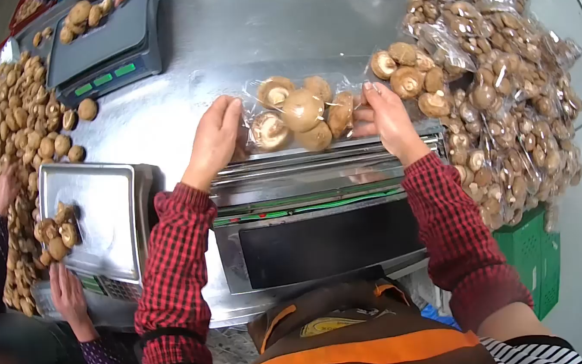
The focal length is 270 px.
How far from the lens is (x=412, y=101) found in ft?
1.598

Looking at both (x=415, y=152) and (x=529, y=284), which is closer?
(x=415, y=152)

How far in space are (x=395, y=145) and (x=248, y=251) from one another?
1.060 ft

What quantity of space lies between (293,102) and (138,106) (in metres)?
0.470

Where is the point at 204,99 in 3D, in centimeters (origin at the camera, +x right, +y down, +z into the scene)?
(-16.0, -14.3, 44.3)

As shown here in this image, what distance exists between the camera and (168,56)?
1.979ft

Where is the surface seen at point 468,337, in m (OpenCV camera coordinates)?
(0.168, 0.164, 0.187)

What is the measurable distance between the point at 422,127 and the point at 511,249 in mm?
766

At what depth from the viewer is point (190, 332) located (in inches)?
11.81

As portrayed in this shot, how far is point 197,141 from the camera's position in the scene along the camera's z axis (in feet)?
1.184

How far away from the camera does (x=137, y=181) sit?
51.0 centimetres

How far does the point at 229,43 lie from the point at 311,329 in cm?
65.4

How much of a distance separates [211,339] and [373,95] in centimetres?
154.9

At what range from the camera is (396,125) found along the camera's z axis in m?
0.354

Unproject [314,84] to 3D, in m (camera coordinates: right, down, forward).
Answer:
(0.033, -0.145, 0.377)

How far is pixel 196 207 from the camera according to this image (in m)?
0.339

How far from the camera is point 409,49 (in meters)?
0.406

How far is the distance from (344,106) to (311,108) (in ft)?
0.166

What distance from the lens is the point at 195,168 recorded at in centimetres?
34.8
